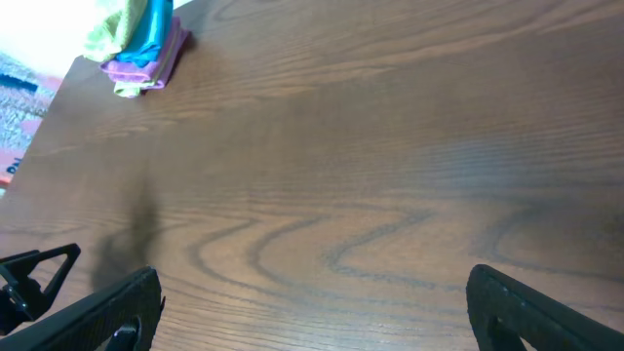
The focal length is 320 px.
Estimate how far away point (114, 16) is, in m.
0.52
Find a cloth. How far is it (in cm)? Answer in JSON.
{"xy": [141, 52], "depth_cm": 56.7}
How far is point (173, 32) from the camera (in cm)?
61.2
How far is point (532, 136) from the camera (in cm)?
27.4
